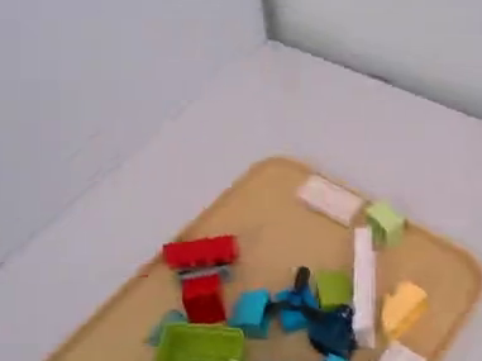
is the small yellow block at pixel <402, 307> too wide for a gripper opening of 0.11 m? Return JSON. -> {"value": false}
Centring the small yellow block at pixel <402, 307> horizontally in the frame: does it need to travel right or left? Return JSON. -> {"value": "left"}
